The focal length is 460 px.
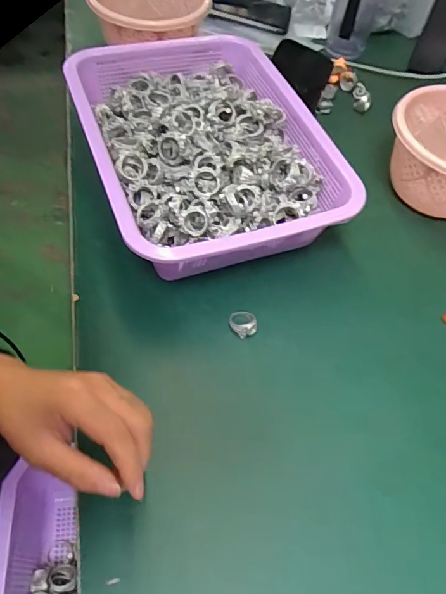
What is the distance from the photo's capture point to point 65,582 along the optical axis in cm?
39.7

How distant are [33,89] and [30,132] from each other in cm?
13.7

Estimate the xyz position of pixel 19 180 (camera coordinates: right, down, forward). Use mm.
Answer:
(-635, -362, 1438)

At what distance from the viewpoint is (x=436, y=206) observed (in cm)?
50.5

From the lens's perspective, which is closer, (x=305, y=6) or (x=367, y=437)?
(x=367, y=437)

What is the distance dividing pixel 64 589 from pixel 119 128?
42.3cm

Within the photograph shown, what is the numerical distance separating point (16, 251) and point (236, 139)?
3.673 ft

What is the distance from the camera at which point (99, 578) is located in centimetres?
30.7

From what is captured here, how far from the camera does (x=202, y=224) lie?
0.40 metres

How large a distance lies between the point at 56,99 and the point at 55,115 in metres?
0.05

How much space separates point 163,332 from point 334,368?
0.520 ft

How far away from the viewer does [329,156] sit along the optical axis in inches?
17.25

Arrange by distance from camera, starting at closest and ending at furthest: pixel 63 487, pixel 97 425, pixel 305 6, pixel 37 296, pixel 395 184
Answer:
1. pixel 97 425
2. pixel 63 487
3. pixel 395 184
4. pixel 305 6
5. pixel 37 296

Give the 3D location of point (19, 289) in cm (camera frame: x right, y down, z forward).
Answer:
(-58.7, -2.3, 133.4)

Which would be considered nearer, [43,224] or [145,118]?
[145,118]

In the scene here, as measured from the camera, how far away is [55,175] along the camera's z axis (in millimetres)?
1416

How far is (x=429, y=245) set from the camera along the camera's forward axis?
0.51 metres

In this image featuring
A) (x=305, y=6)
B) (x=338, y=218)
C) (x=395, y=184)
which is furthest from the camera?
(x=305, y=6)

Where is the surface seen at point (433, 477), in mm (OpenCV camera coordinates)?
(176, 151, 386)

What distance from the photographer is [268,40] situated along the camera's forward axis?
0.69 meters

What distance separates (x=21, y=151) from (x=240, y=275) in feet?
4.17

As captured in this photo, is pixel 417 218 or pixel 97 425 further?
pixel 417 218

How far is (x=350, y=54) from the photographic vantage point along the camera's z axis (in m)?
0.69
